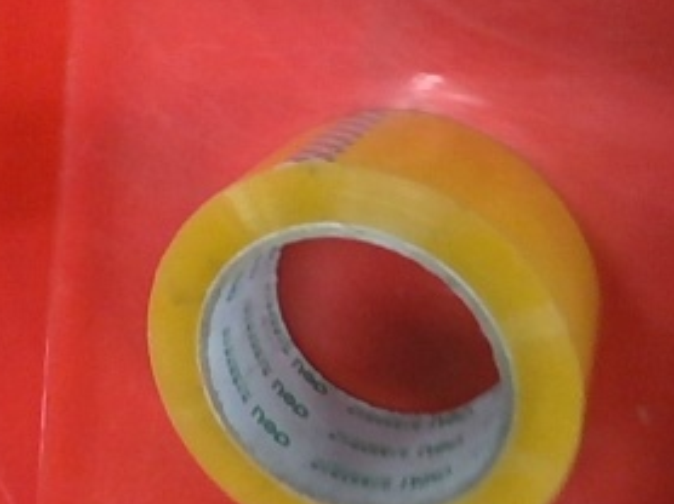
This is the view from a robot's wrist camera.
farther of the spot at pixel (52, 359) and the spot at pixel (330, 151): the spot at pixel (52, 359)
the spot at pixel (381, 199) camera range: 21.3 centimetres
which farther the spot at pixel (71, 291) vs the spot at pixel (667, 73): the spot at pixel (71, 291)
